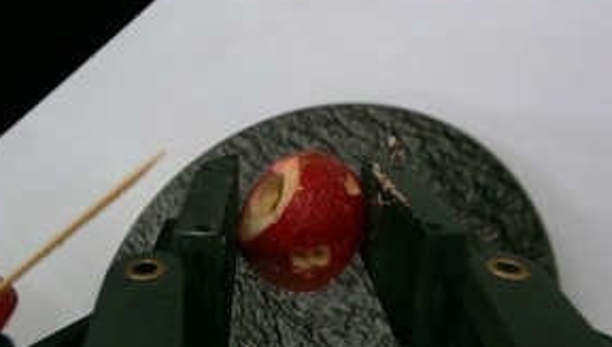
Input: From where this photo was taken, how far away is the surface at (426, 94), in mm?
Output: about 280 mm
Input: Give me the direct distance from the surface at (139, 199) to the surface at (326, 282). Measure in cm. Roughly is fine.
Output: about 25 cm
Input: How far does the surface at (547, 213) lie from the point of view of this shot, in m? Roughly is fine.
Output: about 0.21 m
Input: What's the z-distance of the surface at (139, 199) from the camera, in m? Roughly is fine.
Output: about 0.31 m
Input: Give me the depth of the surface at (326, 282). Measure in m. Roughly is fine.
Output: about 0.09 m
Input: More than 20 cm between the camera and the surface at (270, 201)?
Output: no
